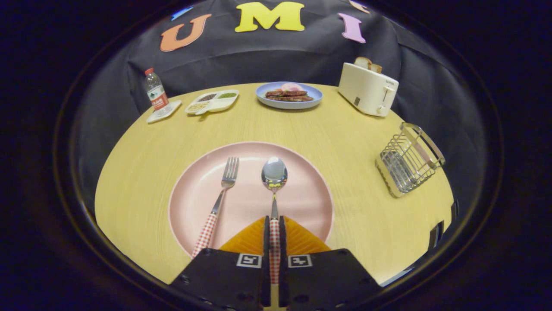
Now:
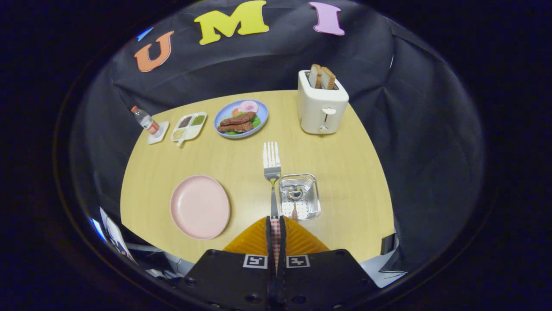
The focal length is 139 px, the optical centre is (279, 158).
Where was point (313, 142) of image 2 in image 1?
[370, 123]
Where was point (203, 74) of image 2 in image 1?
[230, 60]
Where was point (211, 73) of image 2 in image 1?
[240, 60]
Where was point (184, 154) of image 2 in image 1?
[206, 128]
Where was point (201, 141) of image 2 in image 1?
[235, 113]
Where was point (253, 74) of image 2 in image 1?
[284, 67]
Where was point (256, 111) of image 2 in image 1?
[304, 92]
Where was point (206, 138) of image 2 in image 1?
[242, 109]
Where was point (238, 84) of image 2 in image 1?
[266, 75]
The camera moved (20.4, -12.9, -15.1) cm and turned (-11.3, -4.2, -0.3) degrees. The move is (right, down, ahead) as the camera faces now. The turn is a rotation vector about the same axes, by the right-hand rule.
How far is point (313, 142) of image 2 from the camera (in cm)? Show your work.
In image 1: (370, 123)
Lens distortion: too large to triangulate
Depth by eye: about 43.8 cm
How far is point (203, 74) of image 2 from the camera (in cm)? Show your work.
In image 1: (230, 60)
Lens distortion: too large to triangulate
Depth by eye: about 53.9 cm
